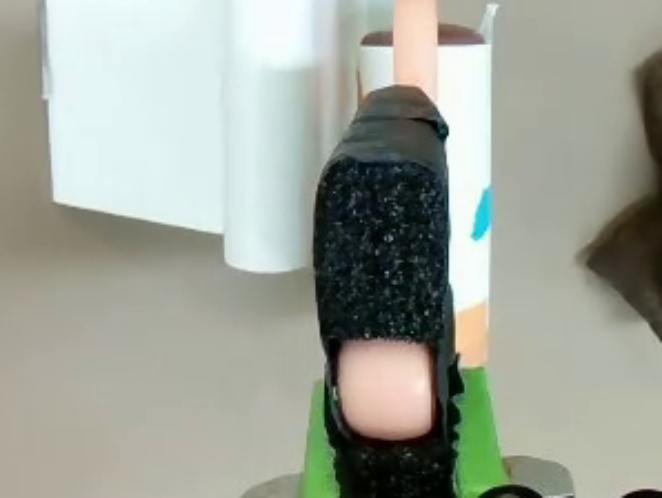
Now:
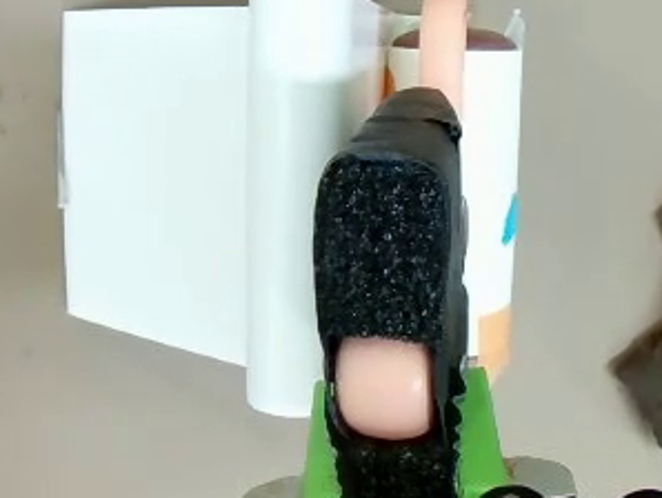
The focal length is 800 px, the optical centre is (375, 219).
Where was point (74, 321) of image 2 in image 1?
[60, 207]
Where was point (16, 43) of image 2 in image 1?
out of view
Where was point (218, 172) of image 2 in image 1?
[196, 43]
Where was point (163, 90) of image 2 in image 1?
out of view
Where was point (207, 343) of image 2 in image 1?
[189, 210]
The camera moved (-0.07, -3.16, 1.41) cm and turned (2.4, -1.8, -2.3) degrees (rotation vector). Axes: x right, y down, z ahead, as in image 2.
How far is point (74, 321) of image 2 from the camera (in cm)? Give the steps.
Match in image 1: (60, 207)
Lens distortion: too large to triangulate
Estimated depth ≈ 27.0 cm
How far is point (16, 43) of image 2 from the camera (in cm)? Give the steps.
Match in image 1: out of view, so can't triangulate
Estimated depth ≈ 24.2 cm
